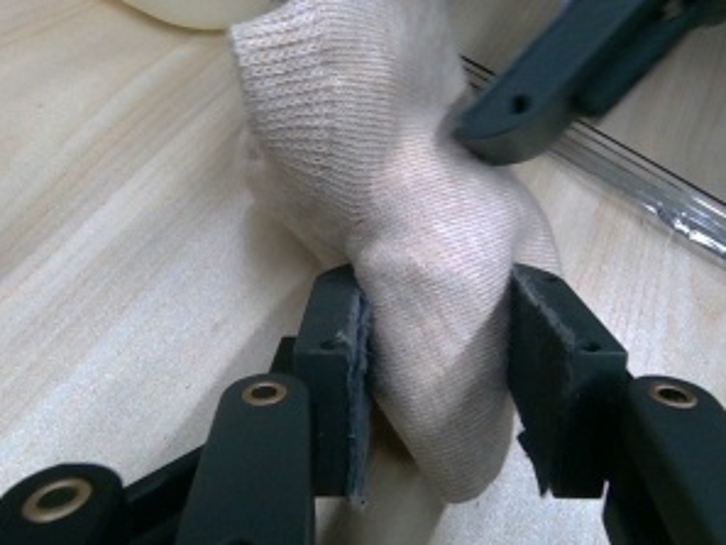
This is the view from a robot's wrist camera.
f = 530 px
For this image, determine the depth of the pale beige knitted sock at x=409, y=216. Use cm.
7.9 centimetres
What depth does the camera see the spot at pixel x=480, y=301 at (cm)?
8.0 centimetres
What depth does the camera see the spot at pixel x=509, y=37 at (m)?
0.175 metres
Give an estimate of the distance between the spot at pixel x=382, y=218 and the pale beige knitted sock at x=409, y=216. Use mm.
4 millimetres
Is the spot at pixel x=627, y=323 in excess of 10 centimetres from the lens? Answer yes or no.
Yes
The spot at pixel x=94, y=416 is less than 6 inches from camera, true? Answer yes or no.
Yes
